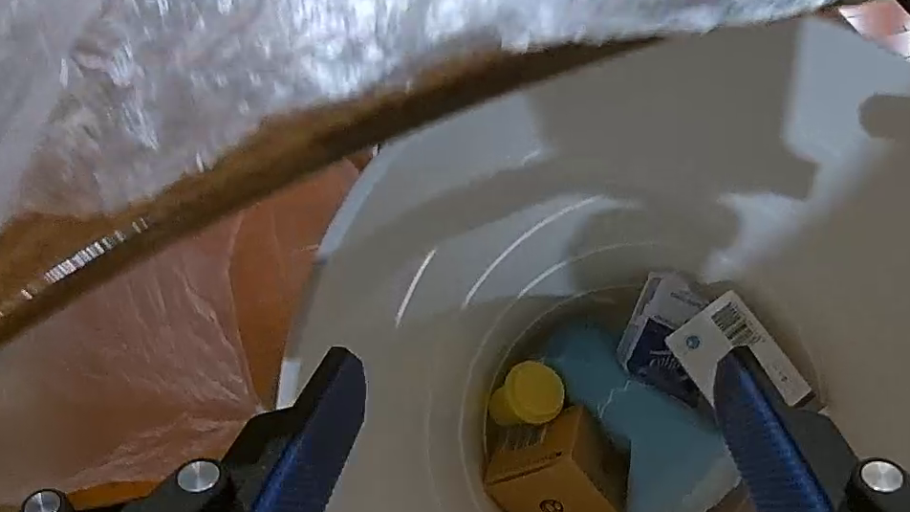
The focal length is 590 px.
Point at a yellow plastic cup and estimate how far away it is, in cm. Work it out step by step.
Position in the image: (528, 396)
Edges: (492, 393), (564, 393)
Apparent span = 564 − 492 = 72 px
True span ≈ 3.7 cm
Depth = focal length × true span ÷ apparent span = 590 × 3.7 ÷ 72 = 30.3 cm
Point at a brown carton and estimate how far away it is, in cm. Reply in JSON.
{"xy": [553, 478], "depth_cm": 27.8}
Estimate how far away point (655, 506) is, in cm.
29.2
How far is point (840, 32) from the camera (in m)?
0.173
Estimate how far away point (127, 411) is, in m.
0.361
